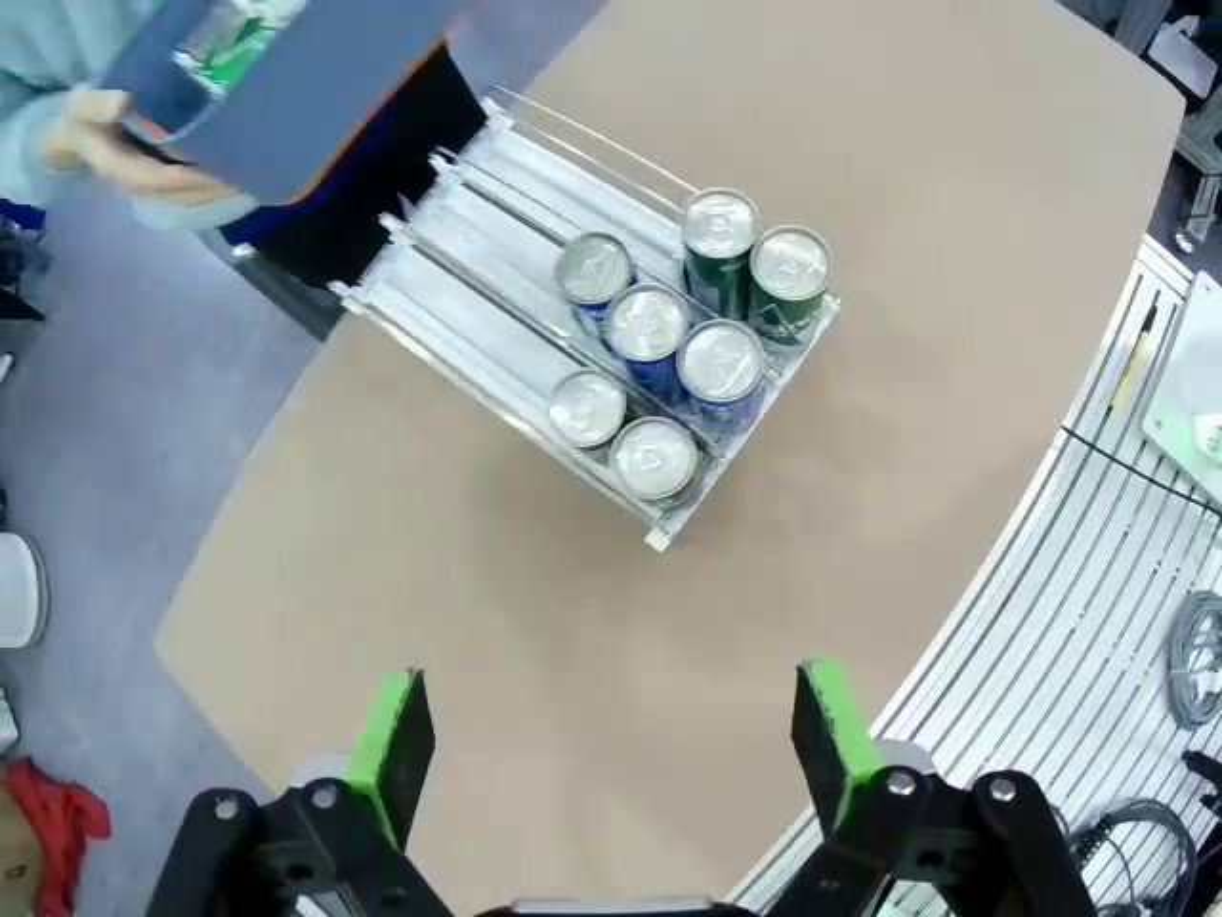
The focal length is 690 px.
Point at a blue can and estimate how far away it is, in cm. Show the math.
Position in the image: (646, 316)
Endpoints: (605, 340), (677, 344)
Apparent size = √((677 - 605)² + (344 - 340)²) = 72 px
Physical size ≈ 4.5 cm
Distance from the camera = focal length · physical size / apparent size = 690 · 4.5 / 72 = 43.1 cm
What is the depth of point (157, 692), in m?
1.584
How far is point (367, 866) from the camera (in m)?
0.083
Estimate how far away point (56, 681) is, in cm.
165.8
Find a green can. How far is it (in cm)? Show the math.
Position in the image: (722, 218)
Endpoints: (683, 246), (749, 257)
Apparent size = √((749 - 683)² + (257 - 246)²) = 67 px
Physical size ≈ 4.3 cm
Distance from the camera = focal length · physical size / apparent size = 690 · 4.3 / 67 = 44.3 cm
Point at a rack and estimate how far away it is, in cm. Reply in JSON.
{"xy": [461, 287], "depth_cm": 59.9}
